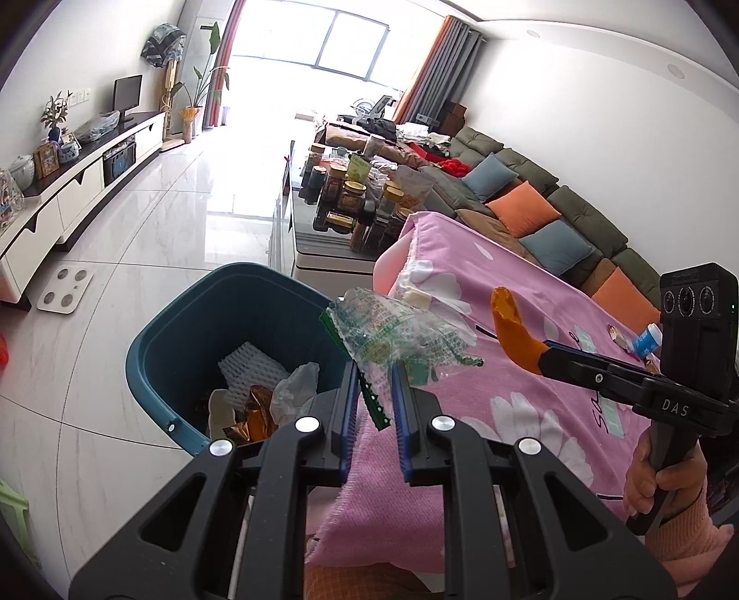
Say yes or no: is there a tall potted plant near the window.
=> Yes, there is.
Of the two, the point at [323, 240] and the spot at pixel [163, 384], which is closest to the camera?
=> The spot at pixel [163, 384].
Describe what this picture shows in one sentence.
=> A black gripper holds a crumpled clear plastic wrapper near an open bin in a bright living room, with a second gripper held by a person at the right.
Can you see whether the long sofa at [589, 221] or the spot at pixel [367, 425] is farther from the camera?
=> The long sofa at [589, 221].
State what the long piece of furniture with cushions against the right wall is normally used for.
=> It is normally used for sitting or lounging on.
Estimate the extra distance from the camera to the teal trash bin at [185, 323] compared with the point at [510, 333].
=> 6.8 centimetres.
